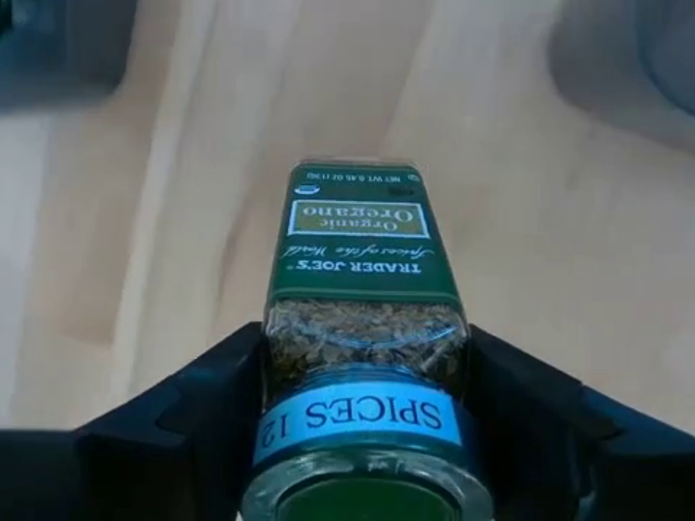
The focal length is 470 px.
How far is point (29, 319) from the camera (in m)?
0.23
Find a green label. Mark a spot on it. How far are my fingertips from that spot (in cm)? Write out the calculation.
Where the fingertips would meet: at (360, 347), depth ~ 11.0 cm
Green label: at (359, 246), depth ~ 10.6 cm
Forward = object depth - fingertip depth = 10.6 - 11.0 = -0.4 cm
Right of the fingertips ~ 0.0 cm
Down from the fingertips ~ -2.3 cm
Straight-line distance = sqrt(forward**2 + right**2 + down**2) = sqrt((-0.4)**2 + 0.0**2 + (-2.3)**2) = 2.3 cm
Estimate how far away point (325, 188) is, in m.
0.13
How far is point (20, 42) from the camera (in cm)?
13.7
